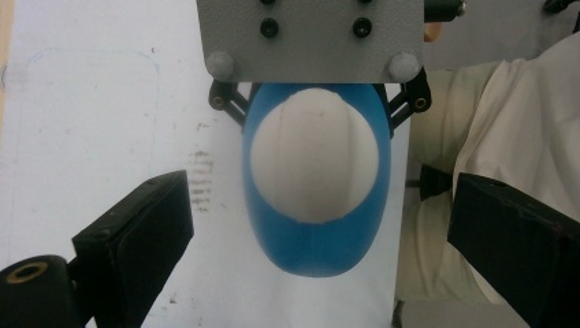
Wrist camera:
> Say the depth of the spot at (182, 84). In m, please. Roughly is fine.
0.35 m.
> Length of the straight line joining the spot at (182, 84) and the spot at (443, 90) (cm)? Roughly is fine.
37 cm.
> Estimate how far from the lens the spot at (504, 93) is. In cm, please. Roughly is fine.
41 cm.
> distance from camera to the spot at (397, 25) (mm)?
102 mm.
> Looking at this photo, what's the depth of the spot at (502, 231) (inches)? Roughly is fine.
3 in.
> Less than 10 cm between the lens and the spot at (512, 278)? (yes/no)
Yes.
